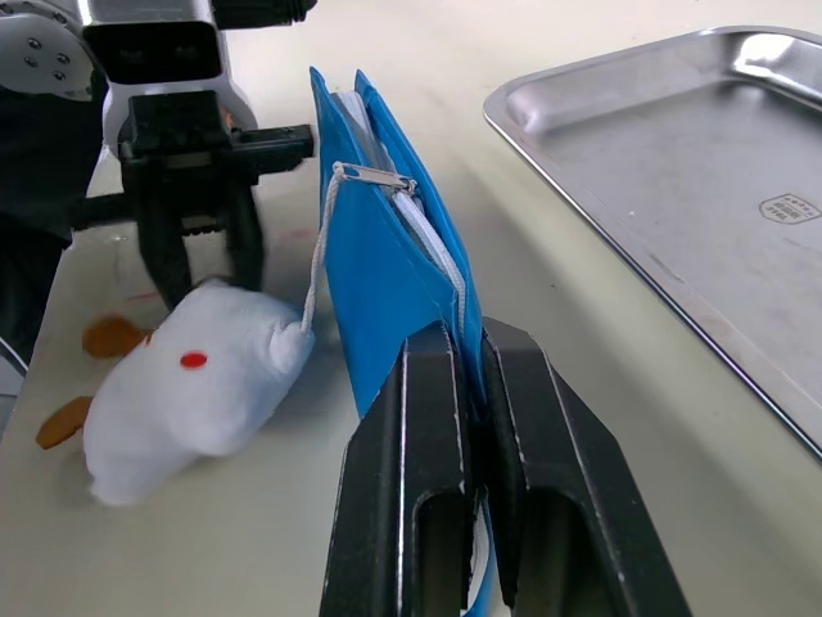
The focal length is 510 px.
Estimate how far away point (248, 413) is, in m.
0.156
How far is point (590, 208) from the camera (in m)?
0.214
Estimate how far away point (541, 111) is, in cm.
29.7
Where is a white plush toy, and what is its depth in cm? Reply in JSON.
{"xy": [198, 382], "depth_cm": 15.4}
